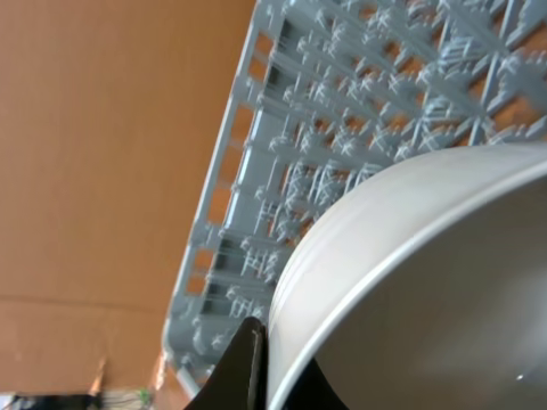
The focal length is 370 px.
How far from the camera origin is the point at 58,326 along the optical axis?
557 millimetres

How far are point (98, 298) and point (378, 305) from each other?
57.3 cm

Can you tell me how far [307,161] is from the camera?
17.44 inches

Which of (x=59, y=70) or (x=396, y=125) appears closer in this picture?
(x=396, y=125)

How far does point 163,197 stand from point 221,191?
0.198 meters

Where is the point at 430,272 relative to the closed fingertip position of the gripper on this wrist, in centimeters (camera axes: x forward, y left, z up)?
(2.5, -5.3, 1.2)

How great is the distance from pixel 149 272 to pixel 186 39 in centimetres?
39.6

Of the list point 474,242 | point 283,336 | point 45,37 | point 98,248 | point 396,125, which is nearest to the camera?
point 283,336

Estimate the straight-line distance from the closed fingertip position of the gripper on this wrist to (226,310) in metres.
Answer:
0.387

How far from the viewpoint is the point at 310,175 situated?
0.430 metres

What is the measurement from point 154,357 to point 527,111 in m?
0.645

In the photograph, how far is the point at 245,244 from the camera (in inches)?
18.94

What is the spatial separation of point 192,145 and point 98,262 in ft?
0.802

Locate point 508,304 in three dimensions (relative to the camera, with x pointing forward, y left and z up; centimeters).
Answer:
(12.5, -8.0, -3.4)

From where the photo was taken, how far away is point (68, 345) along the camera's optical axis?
1.865 ft

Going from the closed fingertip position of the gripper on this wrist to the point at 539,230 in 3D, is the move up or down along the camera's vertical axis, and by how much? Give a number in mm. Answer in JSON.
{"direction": "up", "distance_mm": 26}

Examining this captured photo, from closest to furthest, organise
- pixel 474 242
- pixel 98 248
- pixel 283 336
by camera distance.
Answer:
pixel 283 336, pixel 474 242, pixel 98 248

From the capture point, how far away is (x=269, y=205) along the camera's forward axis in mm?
480

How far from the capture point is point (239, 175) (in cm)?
47.5

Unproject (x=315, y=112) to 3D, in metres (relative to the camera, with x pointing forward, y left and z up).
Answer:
(0.448, -0.050, 0.112)

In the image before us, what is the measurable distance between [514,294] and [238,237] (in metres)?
0.377

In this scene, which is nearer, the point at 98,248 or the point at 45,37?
the point at 45,37

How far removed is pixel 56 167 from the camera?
529 millimetres

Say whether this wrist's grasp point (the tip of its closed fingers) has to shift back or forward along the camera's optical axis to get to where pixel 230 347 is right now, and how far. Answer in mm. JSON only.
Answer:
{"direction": "back", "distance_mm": 19}

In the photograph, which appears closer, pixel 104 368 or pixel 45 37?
pixel 45 37

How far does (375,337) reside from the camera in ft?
0.400

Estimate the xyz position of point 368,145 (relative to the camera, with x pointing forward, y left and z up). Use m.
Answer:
(0.368, -0.094, 0.059)
